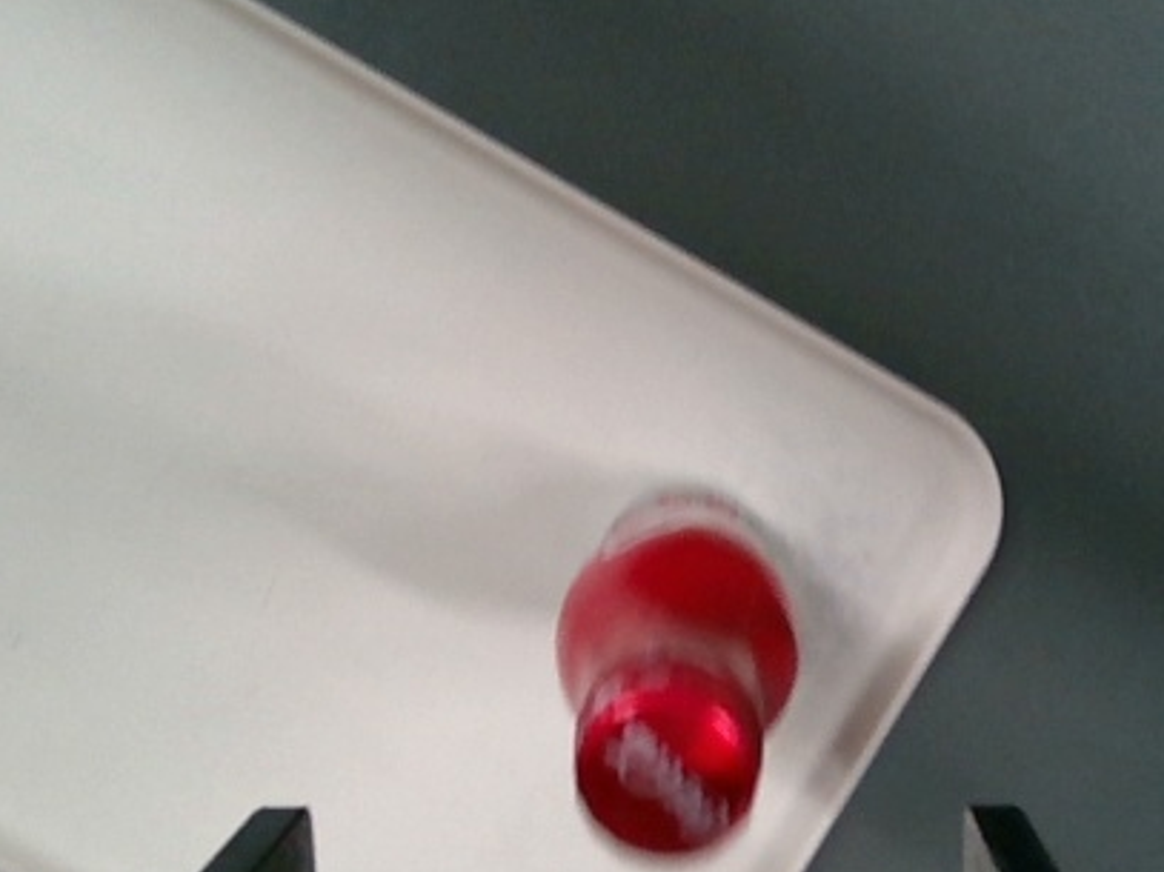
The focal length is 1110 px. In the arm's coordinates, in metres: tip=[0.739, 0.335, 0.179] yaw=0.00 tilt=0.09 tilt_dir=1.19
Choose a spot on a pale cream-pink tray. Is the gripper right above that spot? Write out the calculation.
Pale cream-pink tray: at (195, 390)
Where the gripper would land: (631, 796)
Offset right in the picture ≈ -0.137 m
Offset up in the picture ≈ 0.066 m
Picture right, in the arm's axes = (cos(yaw), sin(yaw)) = (cos(0.00), sin(0.00)) = (1.000, 0.000)
Picture up, in the arm's axes = (-sin(yaw), cos(yaw)) = (0.000, 1.000)
Move = offset right · picture right + offset up · picture up = -0.137 · (1.000, 0.000) + 0.066 · (0.000, 1.000) = (-0.137, 0.066) m
New position = tip + move = (0.739, 0.335) + (-0.137, 0.066) = (0.602, 0.401) m
Distance to move = √((-0.137)² + 0.066²) = 0.152 m
Lined up (within 0.02 m)? 0.152 ≥ 0.02, so no
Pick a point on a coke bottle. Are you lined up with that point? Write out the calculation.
Coke bottle: at (676, 670)
Where the gripper would land: (631, 796)
Offset right in the picture ≈ 0.008 m
Offset up in the picture ≈ 0.017 m
Picture right, in the arm's axes = (cos(yaw), sin(yaw)) = (cos(0.00), sin(0.00)) = (1.000, 0.000)
Picture up, in the arm's axes = (-sin(yaw), cos(yaw)) = (0.000, 1.000)
Move = offset right · picture right + offset up · picture up = 0.008 · (1.000, 0.000) + 0.017 · (0.000, 1.000) = (0.008, 0.017) m
New position = tip + move = (0.739, 0.335) + (0.008, 0.017) = (0.747, 0.352) m
Distance to move = √(0.008² + 0.017²) = 0.019 m
Lined up (within 0.02 m)? 0.019 < 0.02, so yes
